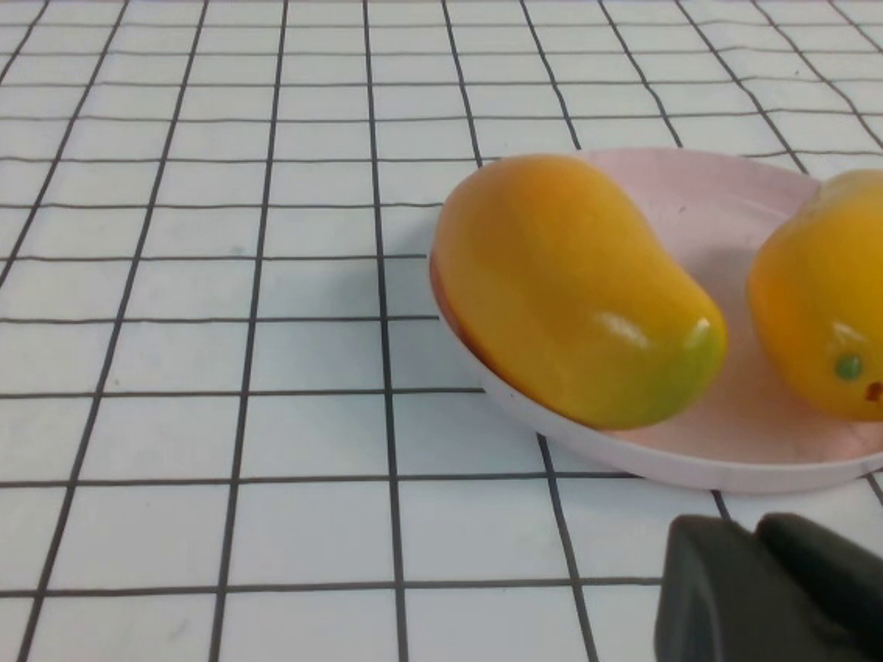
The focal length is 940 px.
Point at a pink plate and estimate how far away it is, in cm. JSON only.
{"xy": [749, 436], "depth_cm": 29.7}
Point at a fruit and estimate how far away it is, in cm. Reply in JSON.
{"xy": [556, 281], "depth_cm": 26.8}
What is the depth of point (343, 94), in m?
0.486
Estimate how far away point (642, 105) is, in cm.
47.9
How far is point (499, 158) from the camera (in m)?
0.439
